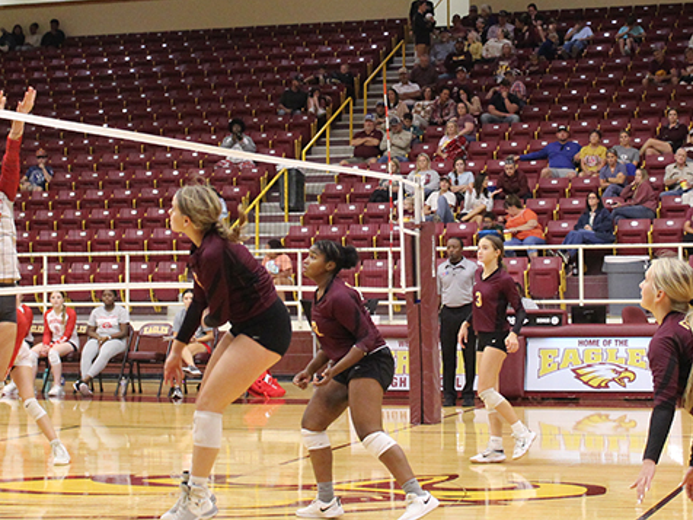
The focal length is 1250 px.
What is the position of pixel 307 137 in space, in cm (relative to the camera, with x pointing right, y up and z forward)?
(-66, 209, 2141)

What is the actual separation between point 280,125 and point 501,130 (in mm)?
4148

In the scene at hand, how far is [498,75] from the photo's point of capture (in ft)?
69.0

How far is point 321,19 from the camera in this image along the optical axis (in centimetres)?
2591

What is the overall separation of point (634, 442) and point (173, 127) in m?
13.9

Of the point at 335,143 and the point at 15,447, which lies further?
the point at 335,143

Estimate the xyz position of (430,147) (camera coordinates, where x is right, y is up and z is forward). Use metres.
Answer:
(1.33, 1.78, 19.75)

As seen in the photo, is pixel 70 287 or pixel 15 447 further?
pixel 15 447

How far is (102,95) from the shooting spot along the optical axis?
935 inches

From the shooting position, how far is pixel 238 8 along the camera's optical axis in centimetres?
2652

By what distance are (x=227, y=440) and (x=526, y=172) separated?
9.12 meters

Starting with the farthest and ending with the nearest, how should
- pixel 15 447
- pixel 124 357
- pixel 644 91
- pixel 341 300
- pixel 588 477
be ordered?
pixel 644 91 > pixel 124 357 > pixel 15 447 > pixel 588 477 > pixel 341 300

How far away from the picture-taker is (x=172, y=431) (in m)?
11.3

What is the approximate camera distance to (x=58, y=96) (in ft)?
78.9

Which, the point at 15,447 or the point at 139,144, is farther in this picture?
the point at 139,144

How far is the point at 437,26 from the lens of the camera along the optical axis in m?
24.5

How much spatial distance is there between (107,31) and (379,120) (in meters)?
9.17

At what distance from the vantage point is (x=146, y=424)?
11.9 metres

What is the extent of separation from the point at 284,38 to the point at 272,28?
706mm

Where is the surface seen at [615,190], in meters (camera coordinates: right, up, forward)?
(3.64, 0.95, 16.75)

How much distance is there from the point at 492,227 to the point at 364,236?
1810mm

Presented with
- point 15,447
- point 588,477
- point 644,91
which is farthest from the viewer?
point 644,91

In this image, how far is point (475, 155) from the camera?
19172 mm
